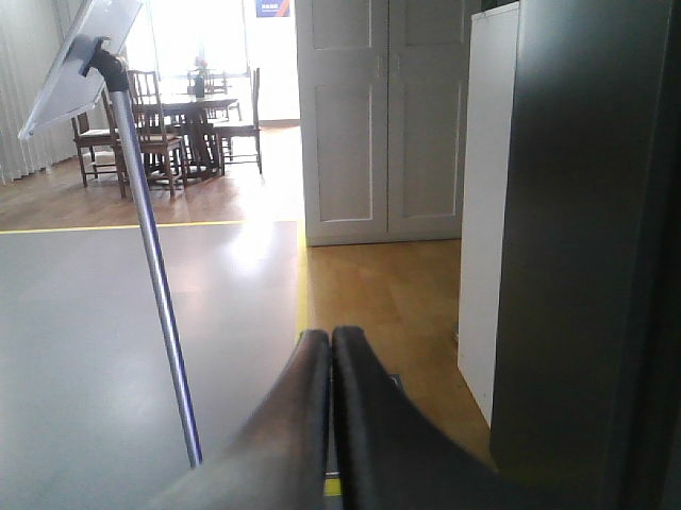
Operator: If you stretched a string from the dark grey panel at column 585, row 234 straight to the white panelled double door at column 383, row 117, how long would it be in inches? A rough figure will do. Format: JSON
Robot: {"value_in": 74}
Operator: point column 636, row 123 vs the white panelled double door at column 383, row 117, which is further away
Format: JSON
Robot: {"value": "white panelled double door at column 383, row 117"}
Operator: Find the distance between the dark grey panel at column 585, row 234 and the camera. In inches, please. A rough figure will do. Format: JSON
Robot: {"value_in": 31}
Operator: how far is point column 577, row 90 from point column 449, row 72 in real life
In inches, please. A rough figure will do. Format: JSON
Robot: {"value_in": 73}
